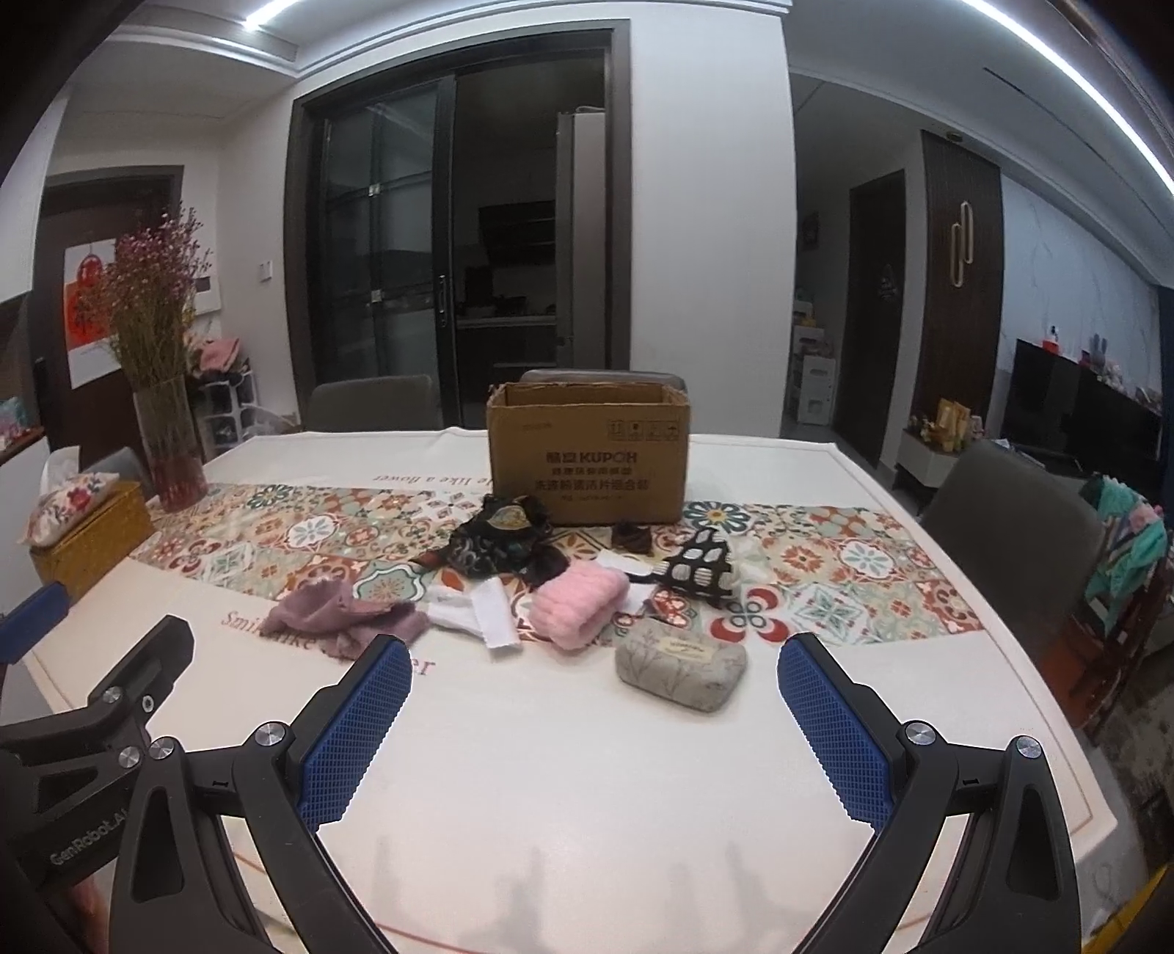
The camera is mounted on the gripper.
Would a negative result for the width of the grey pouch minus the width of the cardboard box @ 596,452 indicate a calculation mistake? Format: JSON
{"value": "no"}
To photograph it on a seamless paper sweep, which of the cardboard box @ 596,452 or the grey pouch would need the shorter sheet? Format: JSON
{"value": "the grey pouch"}
